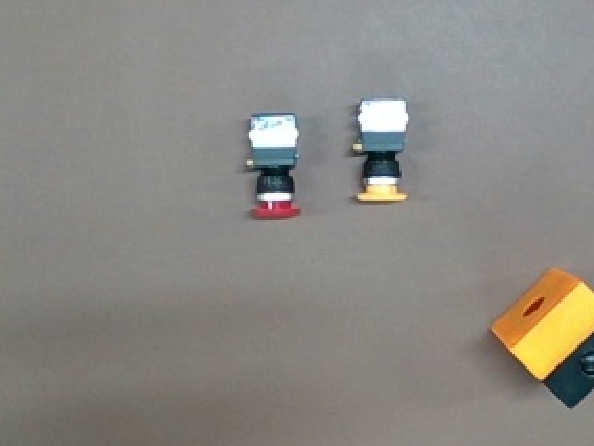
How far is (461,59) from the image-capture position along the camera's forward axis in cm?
62.8

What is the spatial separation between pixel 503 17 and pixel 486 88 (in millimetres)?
55

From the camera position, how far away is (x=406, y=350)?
65.3cm

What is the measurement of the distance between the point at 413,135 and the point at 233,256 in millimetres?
172

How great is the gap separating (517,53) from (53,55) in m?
0.36

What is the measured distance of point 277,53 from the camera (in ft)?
2.08

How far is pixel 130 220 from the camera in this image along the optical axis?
64.9cm

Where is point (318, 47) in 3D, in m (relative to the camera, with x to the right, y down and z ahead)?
(0.017, -0.136, 0.631)

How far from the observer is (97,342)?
65.9cm

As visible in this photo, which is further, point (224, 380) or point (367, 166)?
point (224, 380)

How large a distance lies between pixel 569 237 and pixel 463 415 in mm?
168

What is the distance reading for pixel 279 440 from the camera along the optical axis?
664 millimetres

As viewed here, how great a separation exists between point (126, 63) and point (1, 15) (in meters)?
0.10

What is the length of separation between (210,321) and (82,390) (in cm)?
12.1

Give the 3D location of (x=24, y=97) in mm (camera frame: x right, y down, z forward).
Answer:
(-213, -98, 642)

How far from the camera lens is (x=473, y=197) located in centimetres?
63.9

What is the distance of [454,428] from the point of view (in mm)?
658

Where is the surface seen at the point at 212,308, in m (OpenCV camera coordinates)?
(-0.068, 0.069, 0.654)

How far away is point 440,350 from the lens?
0.65 m
